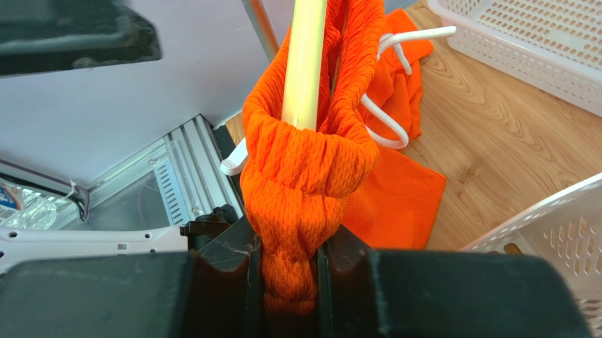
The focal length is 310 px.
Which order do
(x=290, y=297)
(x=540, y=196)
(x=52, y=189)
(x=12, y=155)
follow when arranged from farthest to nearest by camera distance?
(x=52, y=189) → (x=12, y=155) → (x=540, y=196) → (x=290, y=297)

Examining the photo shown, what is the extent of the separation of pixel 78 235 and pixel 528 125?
22.78 inches

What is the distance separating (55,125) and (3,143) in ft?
0.252

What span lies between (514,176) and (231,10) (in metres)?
0.485

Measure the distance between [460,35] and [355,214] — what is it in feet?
1.054

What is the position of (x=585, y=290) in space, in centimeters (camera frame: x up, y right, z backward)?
(-12.0, 28.0, -31.1)

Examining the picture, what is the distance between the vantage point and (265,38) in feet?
1.410

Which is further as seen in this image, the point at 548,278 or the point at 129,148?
the point at 129,148

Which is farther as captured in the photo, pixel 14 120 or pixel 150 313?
pixel 14 120

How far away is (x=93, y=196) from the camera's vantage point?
62.5cm

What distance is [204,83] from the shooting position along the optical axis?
579mm

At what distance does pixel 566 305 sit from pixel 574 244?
37.1 cm

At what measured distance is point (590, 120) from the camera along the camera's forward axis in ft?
1.423

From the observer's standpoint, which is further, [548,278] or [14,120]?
[14,120]

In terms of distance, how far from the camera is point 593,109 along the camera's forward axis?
0.421 metres

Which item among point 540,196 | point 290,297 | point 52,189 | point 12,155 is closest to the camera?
point 290,297

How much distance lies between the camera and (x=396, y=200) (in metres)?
0.425

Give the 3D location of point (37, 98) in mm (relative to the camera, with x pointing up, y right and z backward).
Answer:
(105, -394, -454)

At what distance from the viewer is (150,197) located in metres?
0.587

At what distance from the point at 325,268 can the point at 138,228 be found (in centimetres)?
58.5

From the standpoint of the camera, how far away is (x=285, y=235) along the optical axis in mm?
78

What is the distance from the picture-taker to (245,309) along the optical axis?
0.061 m

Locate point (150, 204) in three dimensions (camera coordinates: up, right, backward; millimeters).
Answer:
(-66, -282, -581)
